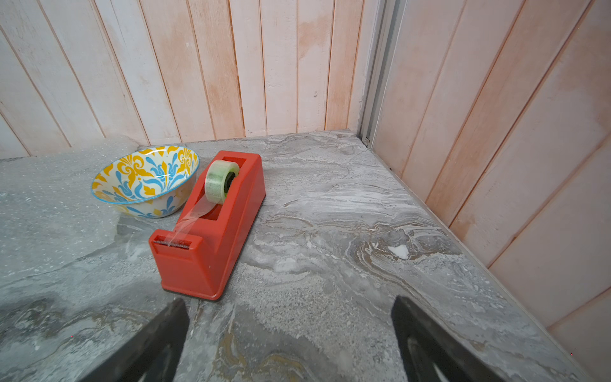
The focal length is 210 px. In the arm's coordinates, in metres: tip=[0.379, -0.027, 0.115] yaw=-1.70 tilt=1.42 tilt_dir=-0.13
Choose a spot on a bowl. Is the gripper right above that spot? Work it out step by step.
Bowl: at (145, 179)
Spot straight below the gripper: below the image
Error right in the image ≈ -0.218 m
Error up in the image ≈ 0.211 m
Image right, in the arm's axes = (cos(yaw), sin(yaw)) = (cos(-1.70), sin(-1.70)) = (-0.129, -0.992)
Image up, in the arm's axes = (-sin(yaw), cos(yaw)) = (0.992, -0.129)
Move = error right × image right + error up × image up = -0.218 × (-0.129, -0.992) + 0.211 × (0.992, -0.129) = (0.237, 0.189) m
New position = tip + move = (0.379, -0.027) + (0.237, 0.189) = (0.616, 0.162) m
Length of the move = √(0.237² + 0.189²) = 0.303 m
Lined up (within 0.02 m)? 0.303 ≥ 0.02, so no
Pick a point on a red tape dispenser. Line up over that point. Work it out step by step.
Red tape dispenser: at (211, 237)
Spot straight below the gripper: below the image
Error right in the image ≈ -0.078 m
Error up in the image ≈ 0.087 m
Image right, in the arm's axes = (cos(yaw), sin(yaw)) = (cos(-1.70), sin(-1.70)) = (-0.129, -0.992)
Image up, in the arm's axes = (-sin(yaw), cos(yaw)) = (0.992, -0.129)
Move = error right × image right + error up × image up = -0.078 × (-0.129, -0.992) + 0.087 × (0.992, -0.129) = (0.096, 0.066) m
New position = tip + move = (0.379, -0.027) + (0.096, 0.066) = (0.475, 0.039) m
Length of the move = √(0.096² + 0.066²) = 0.116 m
Lined up to begin with (within 0.02 m)? 0.116 ≥ 0.02, so no
